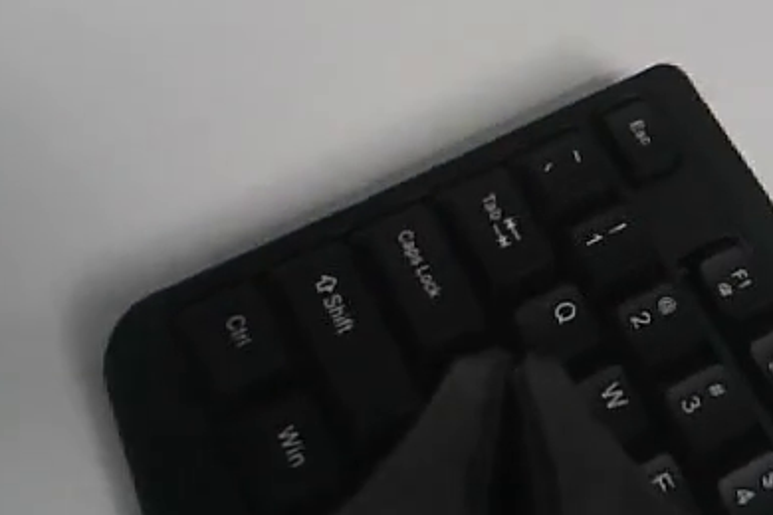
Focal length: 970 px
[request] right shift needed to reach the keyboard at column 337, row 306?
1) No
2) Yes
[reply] 1) No
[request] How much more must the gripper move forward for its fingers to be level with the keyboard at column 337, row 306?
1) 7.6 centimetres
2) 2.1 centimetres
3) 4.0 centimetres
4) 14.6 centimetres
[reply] 1) 7.6 centimetres
